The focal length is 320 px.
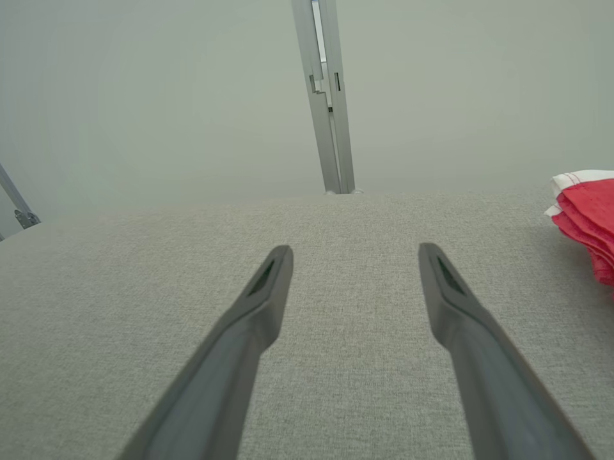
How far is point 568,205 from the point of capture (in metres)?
0.23

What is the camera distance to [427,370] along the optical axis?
193mm

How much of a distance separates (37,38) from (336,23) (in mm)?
687

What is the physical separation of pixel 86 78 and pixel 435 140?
2.665 ft

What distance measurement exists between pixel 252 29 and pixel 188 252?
1.626 feet

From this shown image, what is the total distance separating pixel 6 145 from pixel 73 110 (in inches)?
11.85

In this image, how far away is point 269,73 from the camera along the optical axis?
0.67 m

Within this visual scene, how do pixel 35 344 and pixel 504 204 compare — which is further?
pixel 504 204

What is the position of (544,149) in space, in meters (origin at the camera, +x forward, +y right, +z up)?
(0.596, 0.493, 0.167)

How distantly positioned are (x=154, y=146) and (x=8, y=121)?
43.5cm

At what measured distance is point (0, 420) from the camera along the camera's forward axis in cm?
23.4

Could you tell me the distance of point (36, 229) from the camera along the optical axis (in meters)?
0.56

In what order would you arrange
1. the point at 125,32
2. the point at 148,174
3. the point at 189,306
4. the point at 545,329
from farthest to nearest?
the point at 148,174
the point at 125,32
the point at 189,306
the point at 545,329

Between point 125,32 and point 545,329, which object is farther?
point 125,32

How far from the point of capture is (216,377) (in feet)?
0.21

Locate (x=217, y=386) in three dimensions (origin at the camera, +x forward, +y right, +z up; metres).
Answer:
(0.064, -0.017, -0.031)

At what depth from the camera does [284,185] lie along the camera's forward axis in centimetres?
79.9

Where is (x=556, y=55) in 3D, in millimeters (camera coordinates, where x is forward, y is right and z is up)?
(511, 452, 319)

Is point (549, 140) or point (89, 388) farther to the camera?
point (549, 140)

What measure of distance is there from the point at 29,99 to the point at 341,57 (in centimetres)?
80.3

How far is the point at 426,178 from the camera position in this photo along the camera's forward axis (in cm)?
69.6

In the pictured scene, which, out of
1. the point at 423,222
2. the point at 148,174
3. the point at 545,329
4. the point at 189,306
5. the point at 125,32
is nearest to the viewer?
the point at 545,329

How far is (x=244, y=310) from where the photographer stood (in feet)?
0.27
